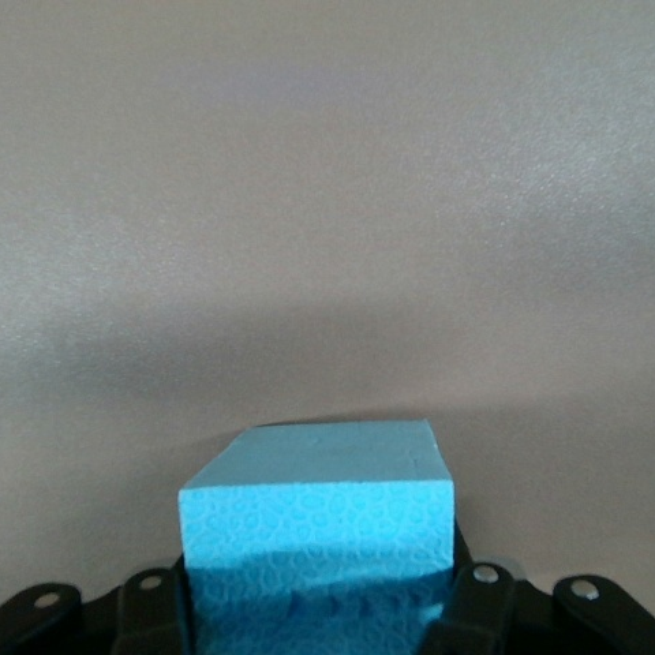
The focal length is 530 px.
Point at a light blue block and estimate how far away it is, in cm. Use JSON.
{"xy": [318, 526], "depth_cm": 11.1}
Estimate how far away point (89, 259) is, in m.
0.165
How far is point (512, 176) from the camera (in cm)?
15.9
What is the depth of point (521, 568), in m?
0.175
